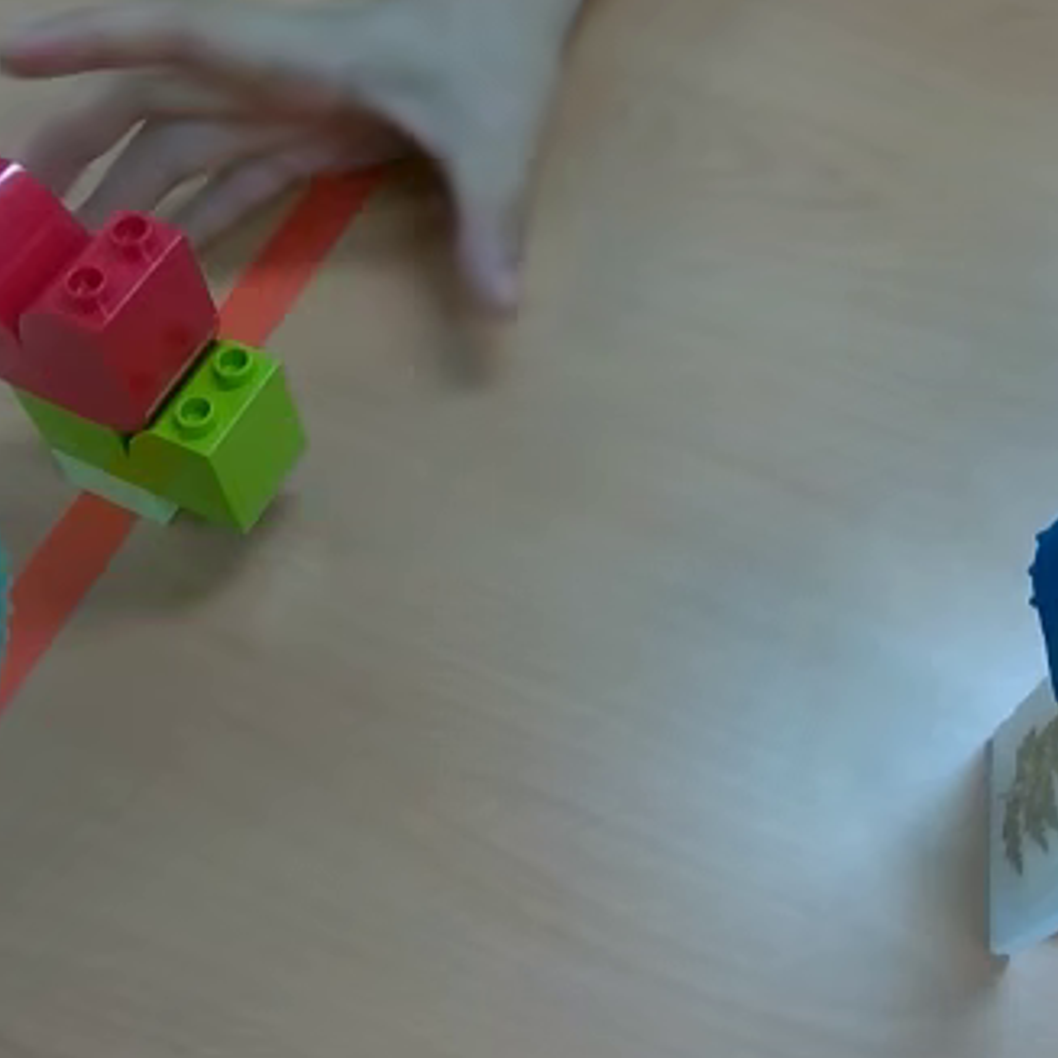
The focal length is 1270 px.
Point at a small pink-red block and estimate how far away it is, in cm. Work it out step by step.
Location: (121, 325)
Edge pixels: (58, 275), (183, 372)
Apparent size = sqrt((183 - 58)**2 + (372 - 275)**2) = 158 px
Actual size ~ 3.6 cm
Distance = focal length * actual size / apparent size = 1270 * 3.6 / 158 = 28.9 cm
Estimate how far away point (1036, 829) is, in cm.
27.8
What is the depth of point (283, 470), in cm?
32.7
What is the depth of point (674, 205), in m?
0.414
